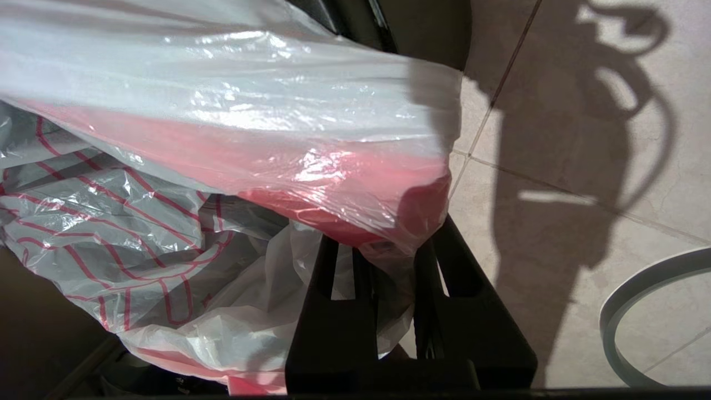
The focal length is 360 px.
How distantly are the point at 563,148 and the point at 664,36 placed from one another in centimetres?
10.6

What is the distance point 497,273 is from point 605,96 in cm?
22.6

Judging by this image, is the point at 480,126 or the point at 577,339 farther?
the point at 577,339

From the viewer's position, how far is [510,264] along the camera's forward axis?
42.2 cm

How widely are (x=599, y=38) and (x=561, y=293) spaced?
0.279 m

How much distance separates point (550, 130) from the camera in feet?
1.078

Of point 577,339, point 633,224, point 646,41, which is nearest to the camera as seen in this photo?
point 646,41

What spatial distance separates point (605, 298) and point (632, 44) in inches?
10.77

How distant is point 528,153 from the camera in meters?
0.347

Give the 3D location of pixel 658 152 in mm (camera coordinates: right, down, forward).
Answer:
(262, -43, 306)

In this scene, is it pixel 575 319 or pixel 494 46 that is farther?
pixel 575 319

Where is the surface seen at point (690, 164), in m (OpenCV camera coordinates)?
(0.286, -0.032, 0.303)

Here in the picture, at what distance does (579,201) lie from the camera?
1.160 feet

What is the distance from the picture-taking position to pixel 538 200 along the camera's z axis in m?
0.368

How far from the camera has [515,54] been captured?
30.7 cm

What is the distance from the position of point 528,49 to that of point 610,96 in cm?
7.9

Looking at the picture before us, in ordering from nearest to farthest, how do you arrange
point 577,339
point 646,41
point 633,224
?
point 646,41
point 633,224
point 577,339

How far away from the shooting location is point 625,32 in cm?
27.2

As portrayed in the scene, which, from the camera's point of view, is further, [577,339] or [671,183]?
[577,339]

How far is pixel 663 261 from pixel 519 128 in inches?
7.99

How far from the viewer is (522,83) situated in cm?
31.7

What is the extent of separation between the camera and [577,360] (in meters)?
0.468

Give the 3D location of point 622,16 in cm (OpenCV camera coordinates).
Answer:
(20.2, -14.1, 26.8)
